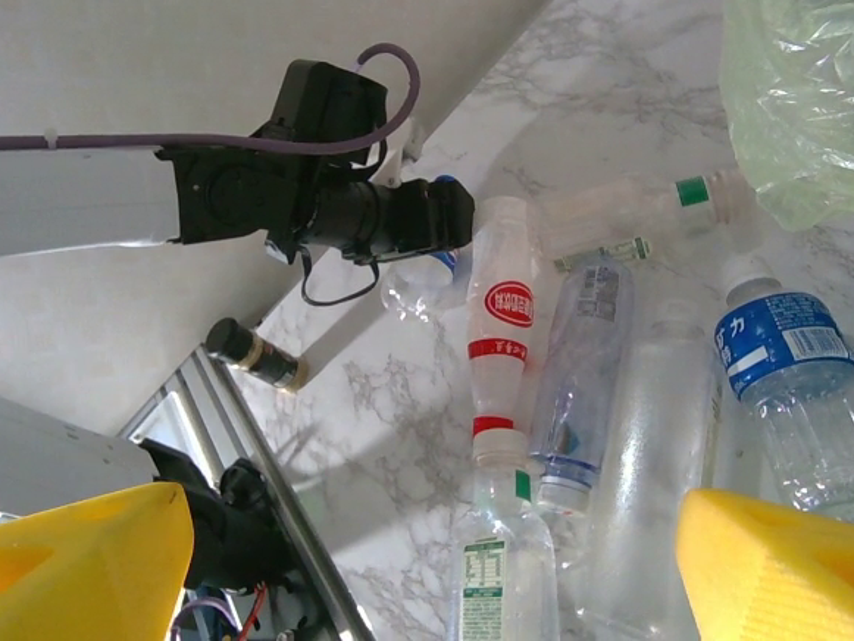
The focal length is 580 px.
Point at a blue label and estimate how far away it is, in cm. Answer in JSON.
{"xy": [781, 331], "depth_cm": 31.9}
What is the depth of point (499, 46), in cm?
80.0
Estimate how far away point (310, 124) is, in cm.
38.7
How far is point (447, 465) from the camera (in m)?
0.462
